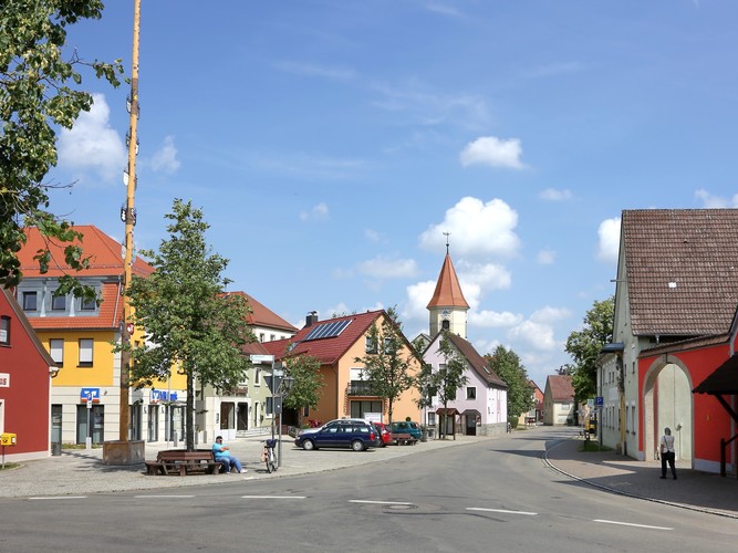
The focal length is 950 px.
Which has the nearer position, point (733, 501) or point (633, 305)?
point (733, 501)

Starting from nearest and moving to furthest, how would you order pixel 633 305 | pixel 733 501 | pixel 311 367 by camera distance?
1. pixel 733 501
2. pixel 633 305
3. pixel 311 367

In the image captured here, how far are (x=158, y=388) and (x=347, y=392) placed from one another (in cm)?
2630

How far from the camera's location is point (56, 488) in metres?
24.4

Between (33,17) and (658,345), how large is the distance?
91.9ft

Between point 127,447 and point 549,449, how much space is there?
24686 millimetres

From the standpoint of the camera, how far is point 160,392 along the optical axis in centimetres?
4939

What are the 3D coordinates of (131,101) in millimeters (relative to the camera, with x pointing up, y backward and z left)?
(5900, -32491, 7978)

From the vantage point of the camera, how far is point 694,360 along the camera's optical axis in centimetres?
2913

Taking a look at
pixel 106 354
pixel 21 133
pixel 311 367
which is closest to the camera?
pixel 21 133

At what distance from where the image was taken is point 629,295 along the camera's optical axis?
120 ft

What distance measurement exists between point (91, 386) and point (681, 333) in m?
27.6

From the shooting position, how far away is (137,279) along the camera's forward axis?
30744 mm

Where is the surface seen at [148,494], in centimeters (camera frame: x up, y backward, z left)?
(-499, -2203, 501)

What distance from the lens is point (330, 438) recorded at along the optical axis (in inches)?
1884

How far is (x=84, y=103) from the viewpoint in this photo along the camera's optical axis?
9675 mm

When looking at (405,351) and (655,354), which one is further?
(405,351)

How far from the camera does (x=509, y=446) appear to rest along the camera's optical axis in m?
56.7

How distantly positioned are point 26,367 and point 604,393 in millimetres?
29896

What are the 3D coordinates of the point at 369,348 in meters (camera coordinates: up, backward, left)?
(-5.29, -69.39, -0.02)

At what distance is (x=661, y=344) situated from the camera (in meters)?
34.9

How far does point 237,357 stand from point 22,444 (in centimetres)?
1017

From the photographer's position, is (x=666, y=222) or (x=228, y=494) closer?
(x=228, y=494)
